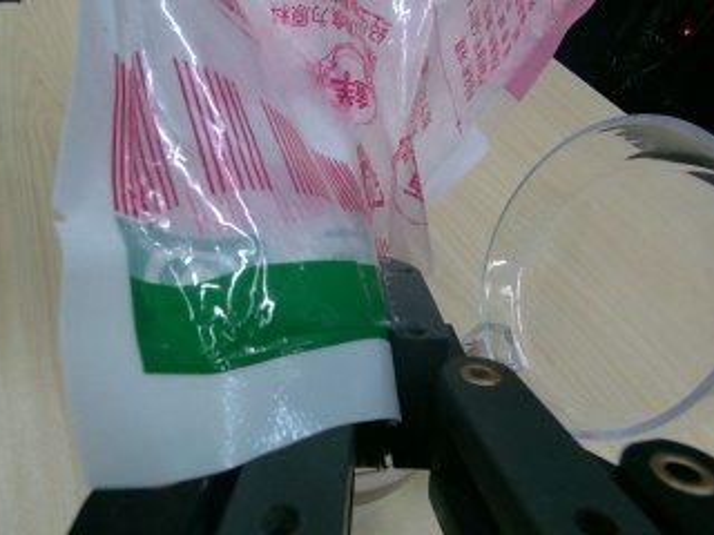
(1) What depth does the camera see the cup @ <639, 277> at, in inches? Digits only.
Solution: 14.1
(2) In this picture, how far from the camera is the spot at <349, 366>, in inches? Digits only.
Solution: 3.0
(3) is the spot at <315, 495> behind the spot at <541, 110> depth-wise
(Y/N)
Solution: N.
